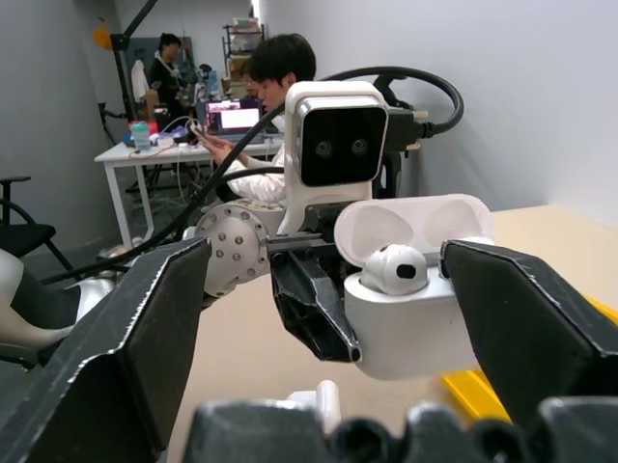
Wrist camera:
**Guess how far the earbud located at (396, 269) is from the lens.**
108 mm

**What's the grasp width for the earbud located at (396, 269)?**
19 mm

